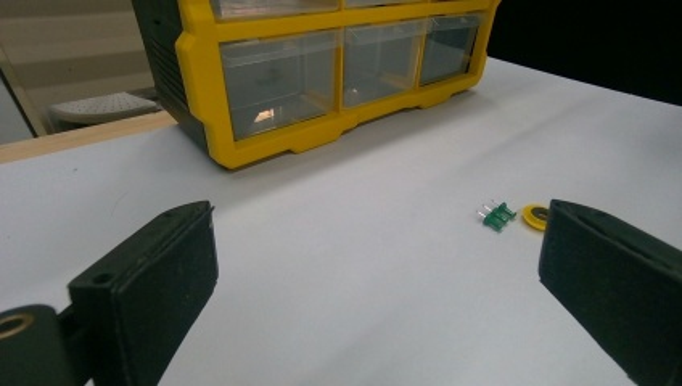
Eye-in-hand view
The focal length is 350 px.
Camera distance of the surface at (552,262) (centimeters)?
8.4
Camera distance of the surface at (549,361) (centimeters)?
17.8
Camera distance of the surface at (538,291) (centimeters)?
21.4
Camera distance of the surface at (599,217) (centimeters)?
7.6
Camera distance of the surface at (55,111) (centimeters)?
109.0
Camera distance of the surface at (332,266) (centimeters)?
22.6
